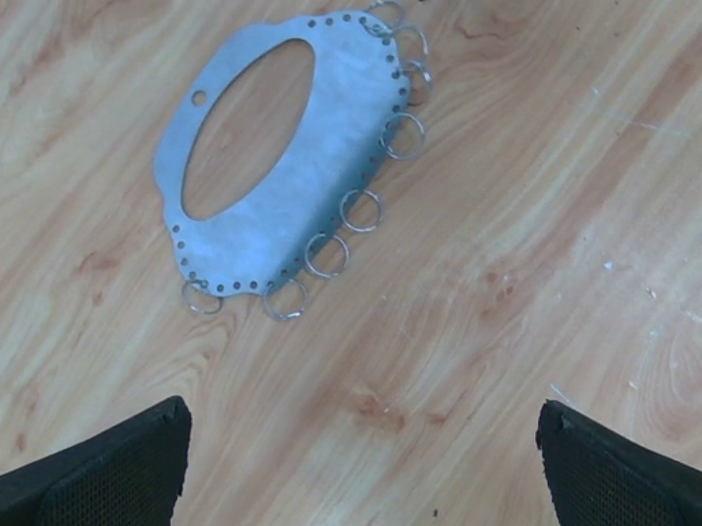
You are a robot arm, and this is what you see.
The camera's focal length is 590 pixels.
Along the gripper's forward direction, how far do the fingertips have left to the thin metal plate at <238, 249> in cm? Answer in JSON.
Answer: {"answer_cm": 16.0}
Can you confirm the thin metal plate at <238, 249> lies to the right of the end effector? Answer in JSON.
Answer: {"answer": false}
